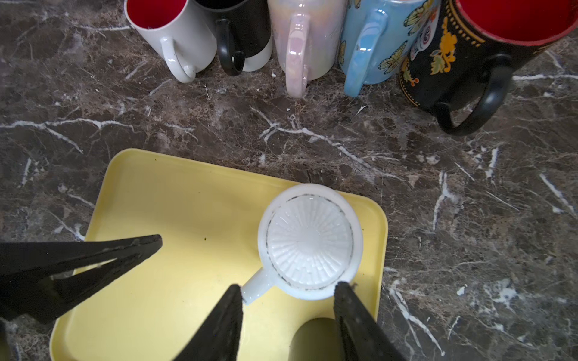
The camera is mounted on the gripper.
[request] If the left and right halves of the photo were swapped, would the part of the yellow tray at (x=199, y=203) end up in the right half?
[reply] Yes.
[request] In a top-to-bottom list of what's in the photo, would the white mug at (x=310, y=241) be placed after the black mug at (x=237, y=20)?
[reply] Yes.
